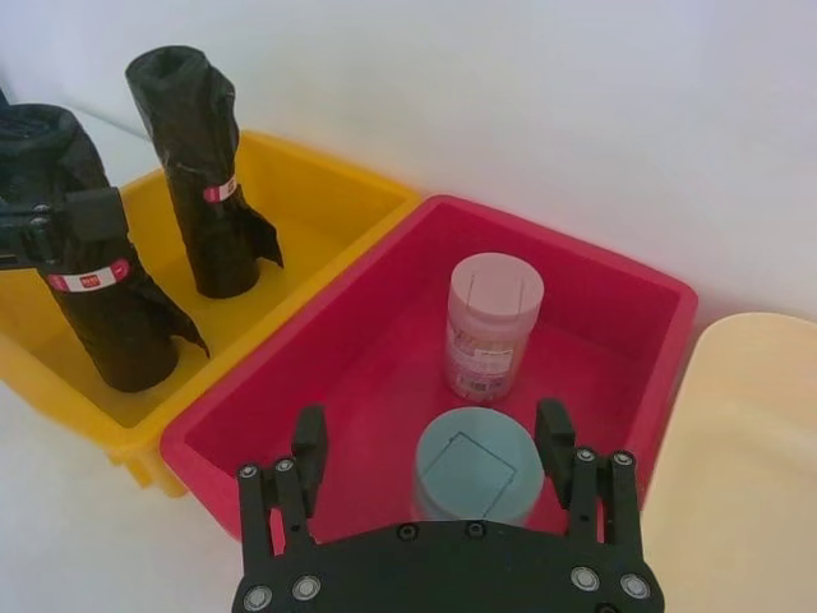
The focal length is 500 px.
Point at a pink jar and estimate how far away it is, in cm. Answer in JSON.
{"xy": [492, 327], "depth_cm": 25.8}
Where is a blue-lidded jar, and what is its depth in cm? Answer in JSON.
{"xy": [472, 473], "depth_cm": 18.8}
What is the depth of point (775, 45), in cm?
21.9
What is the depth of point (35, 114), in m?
0.213
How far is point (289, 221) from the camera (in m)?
0.424
